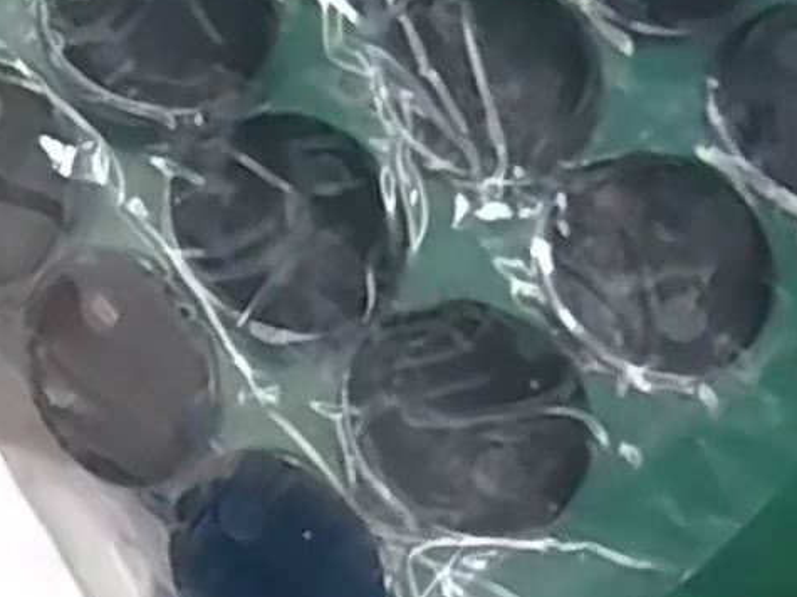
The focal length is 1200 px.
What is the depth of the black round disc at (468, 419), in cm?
36.5
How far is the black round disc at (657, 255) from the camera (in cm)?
39.0
